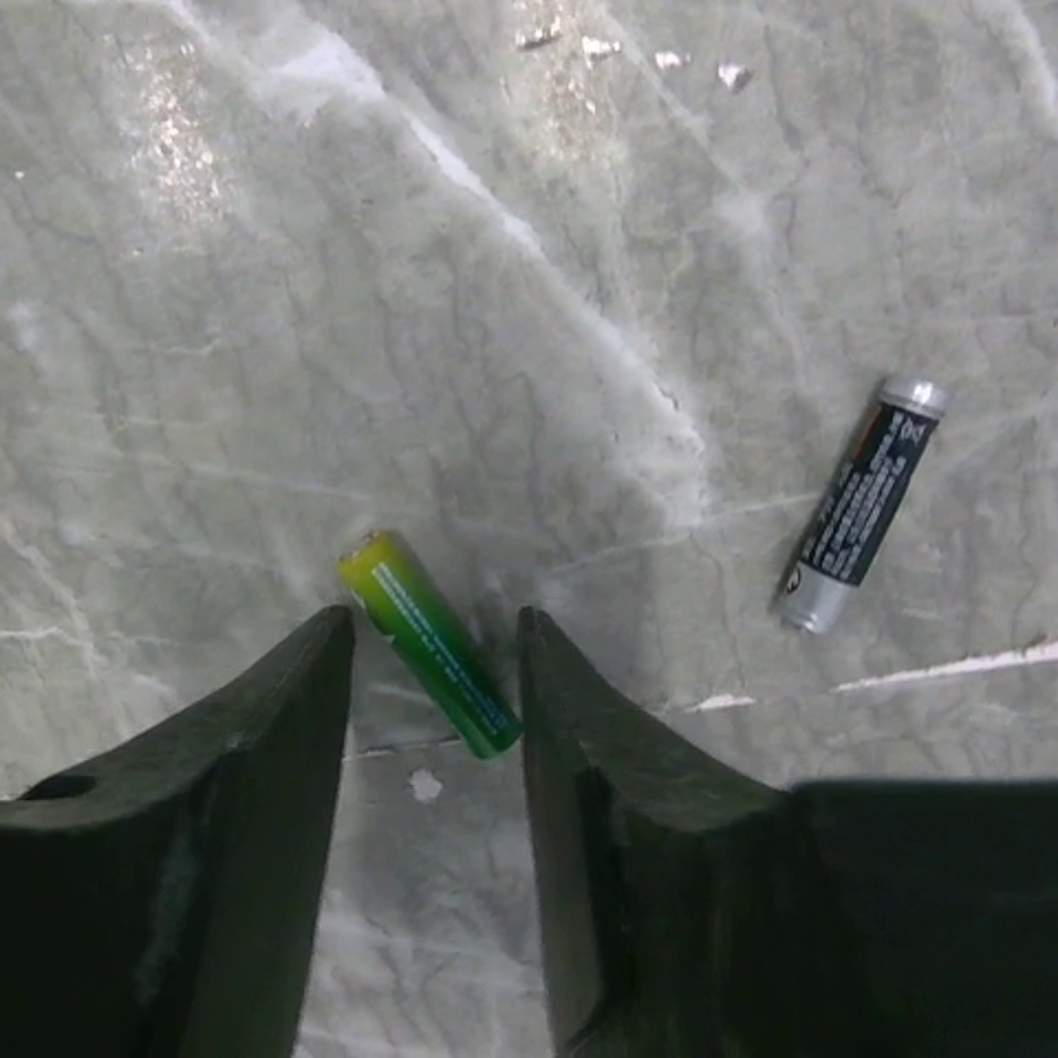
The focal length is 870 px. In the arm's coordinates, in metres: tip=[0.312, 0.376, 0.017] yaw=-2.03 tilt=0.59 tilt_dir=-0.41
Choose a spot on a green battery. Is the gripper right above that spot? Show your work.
Green battery: at (384, 574)
Going straight down, the gripper lands at: (431, 631)
Error right in the picture ≈ -0.008 m
Error up in the picture ≈ 0.012 m
Picture right, in the arm's axes = (cos(yaw), sin(yaw)) = (cos(-2.03), sin(-2.03)) = (-0.443, -0.896)
Picture up, in the arm's axes = (-sin(yaw), cos(yaw)) = (0.896, -0.443)
Move = error right × picture right + error up × picture up = -0.008 × (-0.443, -0.896) + 0.012 × (0.896, -0.443) = (0.014, 0.002) m
Target = tip + move = (0.312, 0.376) + (0.014, 0.002) = (0.326, 0.378) m
Distance to move = √(0.014² + 0.002²) = 0.014 m
Lined up (within 0.02 m)? 0.014 < 0.02, so yes
